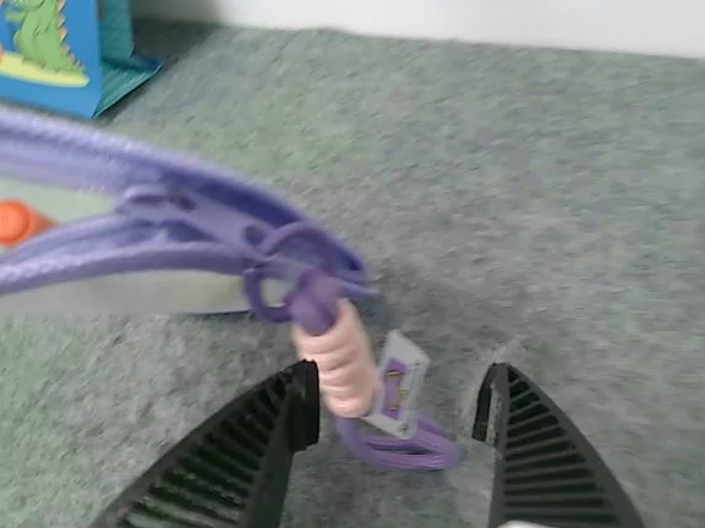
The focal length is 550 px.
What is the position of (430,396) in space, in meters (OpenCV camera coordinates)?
(0.035, 0.060, 0.248)

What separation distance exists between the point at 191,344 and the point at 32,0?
310 mm

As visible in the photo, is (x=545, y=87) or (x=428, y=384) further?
(x=545, y=87)

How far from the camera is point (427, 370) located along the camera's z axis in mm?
256

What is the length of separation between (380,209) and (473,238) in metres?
0.059

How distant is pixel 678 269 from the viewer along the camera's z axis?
263 mm

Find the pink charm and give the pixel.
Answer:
(342, 368)

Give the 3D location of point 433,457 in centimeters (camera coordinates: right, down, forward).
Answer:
(3.4, 8.1, 22.9)

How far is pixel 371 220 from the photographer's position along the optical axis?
321 mm

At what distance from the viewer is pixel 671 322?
247 mm

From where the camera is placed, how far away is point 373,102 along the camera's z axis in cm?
38.8

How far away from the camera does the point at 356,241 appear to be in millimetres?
314

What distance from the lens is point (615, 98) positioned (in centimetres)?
34.2

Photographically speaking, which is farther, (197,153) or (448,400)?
(197,153)

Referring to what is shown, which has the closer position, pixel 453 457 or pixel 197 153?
pixel 453 457

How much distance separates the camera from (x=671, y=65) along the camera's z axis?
0.351 m

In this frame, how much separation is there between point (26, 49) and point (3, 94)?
0.163ft

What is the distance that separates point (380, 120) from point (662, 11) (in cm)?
18.8
